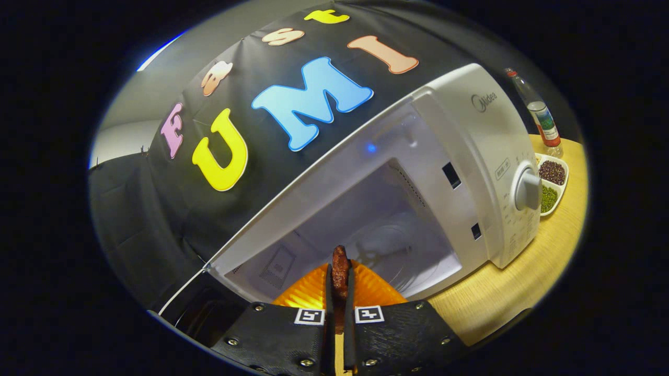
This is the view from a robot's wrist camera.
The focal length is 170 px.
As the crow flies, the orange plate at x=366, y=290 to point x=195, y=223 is 832 mm.
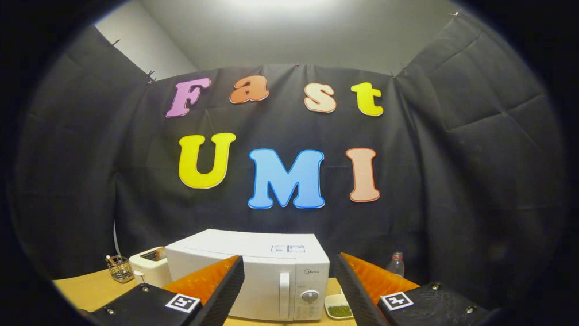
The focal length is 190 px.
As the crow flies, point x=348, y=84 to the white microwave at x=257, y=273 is 1123 mm.
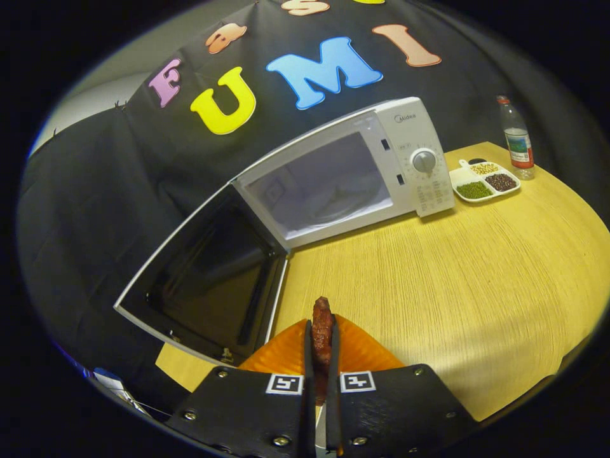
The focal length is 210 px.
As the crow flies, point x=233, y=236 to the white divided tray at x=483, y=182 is 504 mm.
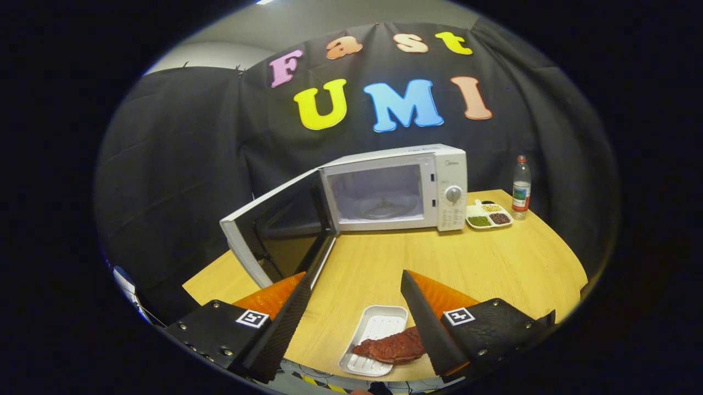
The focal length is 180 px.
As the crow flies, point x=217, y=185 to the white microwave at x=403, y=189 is 951 mm.
